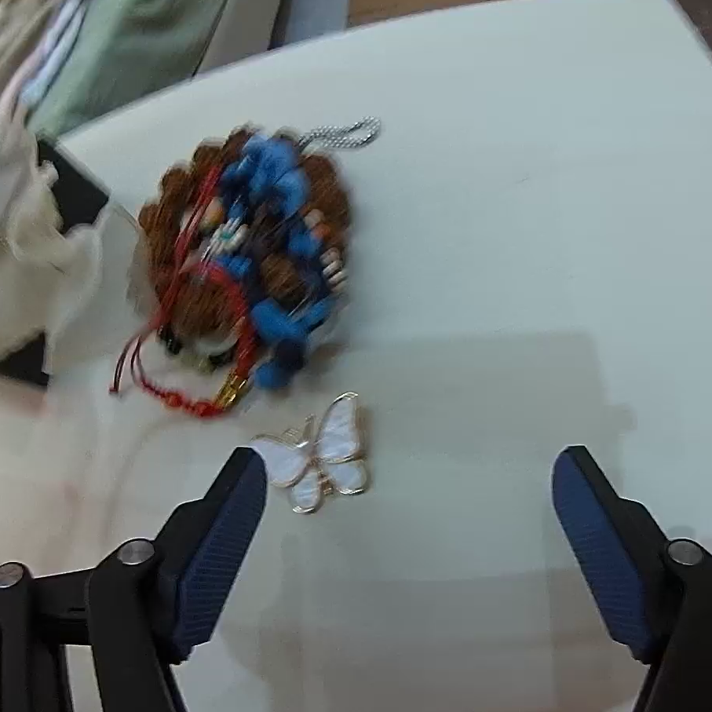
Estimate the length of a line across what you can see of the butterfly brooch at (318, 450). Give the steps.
Actual size ≈ 2.5 cm
Endpoints: (305, 424), (340, 494)
Size in the image = √((340 − 305)² + (494 − 424)²) = 78 px
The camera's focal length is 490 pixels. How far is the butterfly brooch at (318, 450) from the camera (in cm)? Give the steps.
Distance from the camera = focal length × actual size / size in the image = 490 × 2.5 / 78 = 15.7 cm
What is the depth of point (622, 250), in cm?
14.7
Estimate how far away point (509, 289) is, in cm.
15.3
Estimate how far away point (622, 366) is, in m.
0.14
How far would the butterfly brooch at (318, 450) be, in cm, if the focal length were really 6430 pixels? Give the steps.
Distance from the camera = focal length × actual size / size in the image = 6430 × 2.5 / 78 = 206.1 cm
